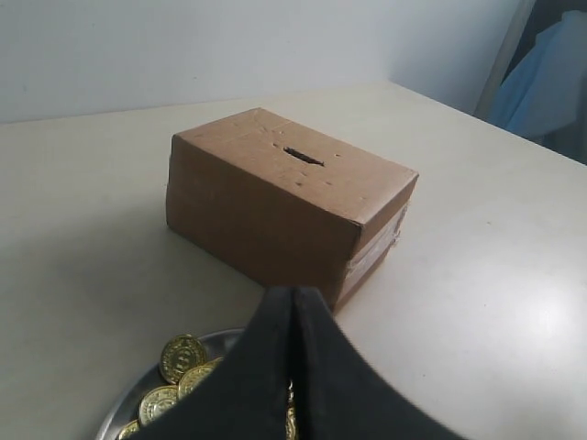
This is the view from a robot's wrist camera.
Operator: In a smallest-to-largest lineup, would putting the coin seen at column 184, row 352 after the brown cardboard box seen at column 292, row 205 be a mistake?
Robot: yes
Operator: Along a one-metre shelf, which could you line up fewer of, end to end: the brown cardboard box seen at column 292, row 205 or the coin seen at column 184, row 352?
Robot: the brown cardboard box
